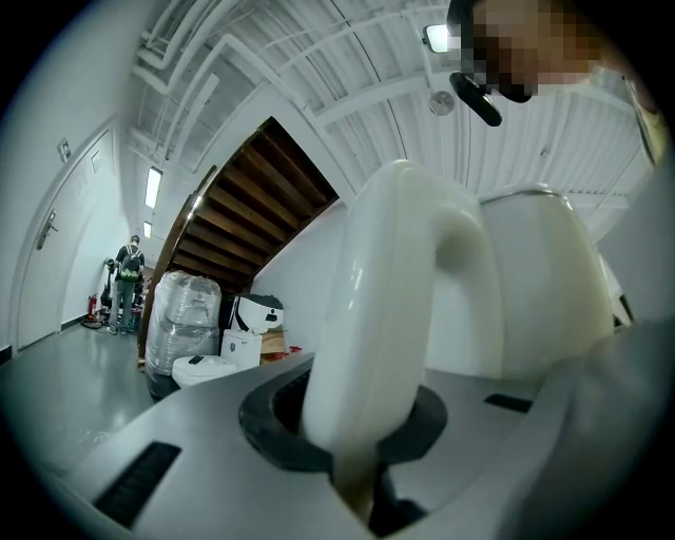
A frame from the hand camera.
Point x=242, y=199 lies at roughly 65in from the camera.
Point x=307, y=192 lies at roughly 75in from the camera.
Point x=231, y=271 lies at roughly 94in from the camera.
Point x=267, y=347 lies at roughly 53in from the camera.
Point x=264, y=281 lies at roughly 98in from the camera.
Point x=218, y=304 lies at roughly 53in from the camera.
